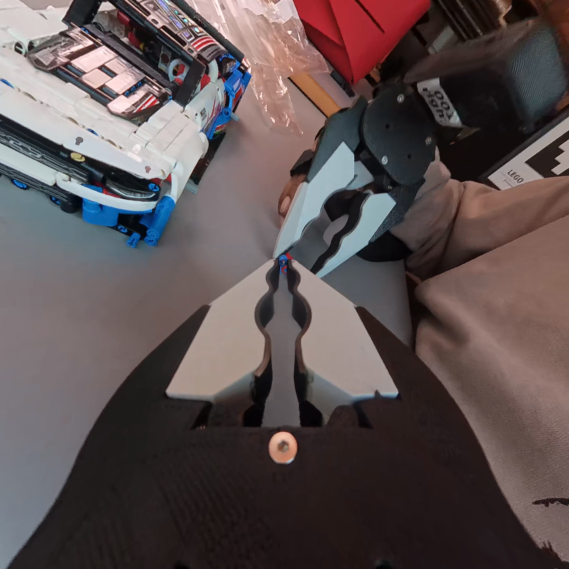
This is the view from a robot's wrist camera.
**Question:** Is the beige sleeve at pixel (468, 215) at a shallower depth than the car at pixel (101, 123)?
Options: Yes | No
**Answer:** No

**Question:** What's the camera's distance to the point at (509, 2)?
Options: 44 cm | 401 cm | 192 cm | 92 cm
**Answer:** 401 cm

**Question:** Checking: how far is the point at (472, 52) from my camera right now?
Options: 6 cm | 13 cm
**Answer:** 13 cm

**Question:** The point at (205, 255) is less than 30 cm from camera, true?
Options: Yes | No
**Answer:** Yes

